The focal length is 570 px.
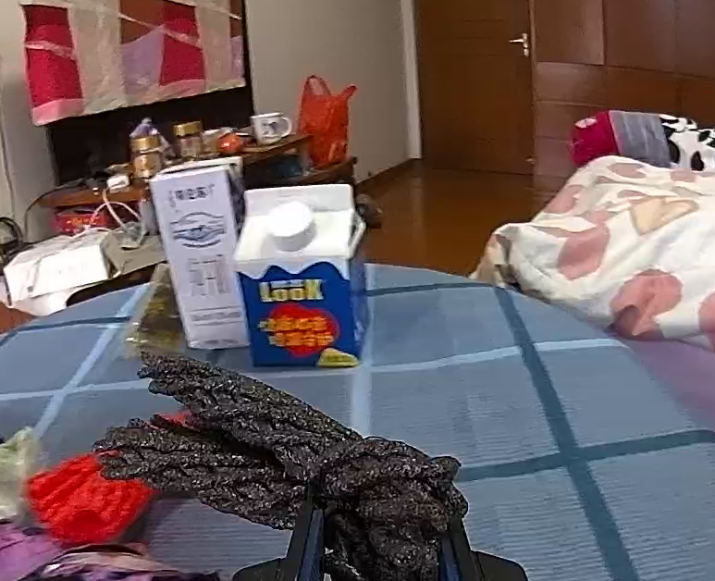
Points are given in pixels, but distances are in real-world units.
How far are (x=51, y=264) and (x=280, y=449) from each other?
46.46 inches

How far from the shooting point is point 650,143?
54.10 inches

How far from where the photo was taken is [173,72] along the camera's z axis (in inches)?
67.42

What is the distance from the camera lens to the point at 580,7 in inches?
107.69

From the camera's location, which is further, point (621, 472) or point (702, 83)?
point (702, 83)

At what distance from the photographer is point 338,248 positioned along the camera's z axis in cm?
34.2

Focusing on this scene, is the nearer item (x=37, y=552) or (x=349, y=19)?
(x=37, y=552)

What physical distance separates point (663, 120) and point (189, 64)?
57.93 inches

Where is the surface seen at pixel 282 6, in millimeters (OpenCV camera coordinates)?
(-363, -1397, 2540)

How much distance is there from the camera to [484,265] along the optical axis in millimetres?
743

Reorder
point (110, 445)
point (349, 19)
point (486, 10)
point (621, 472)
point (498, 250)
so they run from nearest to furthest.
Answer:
point (110, 445)
point (621, 472)
point (498, 250)
point (349, 19)
point (486, 10)

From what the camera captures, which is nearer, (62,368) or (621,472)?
(621,472)

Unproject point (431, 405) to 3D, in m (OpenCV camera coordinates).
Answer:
(0.041, 0.063, 0.311)

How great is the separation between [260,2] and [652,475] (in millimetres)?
2650

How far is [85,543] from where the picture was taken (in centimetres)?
19.2

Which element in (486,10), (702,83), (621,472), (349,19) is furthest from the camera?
(486,10)

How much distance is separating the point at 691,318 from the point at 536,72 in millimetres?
2873

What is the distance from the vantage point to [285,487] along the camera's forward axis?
0.127 m

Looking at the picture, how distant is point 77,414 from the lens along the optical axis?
1.094ft

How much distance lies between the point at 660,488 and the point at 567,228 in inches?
22.39

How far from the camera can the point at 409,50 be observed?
3864mm

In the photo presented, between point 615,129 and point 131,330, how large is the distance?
1415mm

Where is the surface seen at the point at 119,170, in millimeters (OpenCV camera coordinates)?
(-670, -358, 1511)
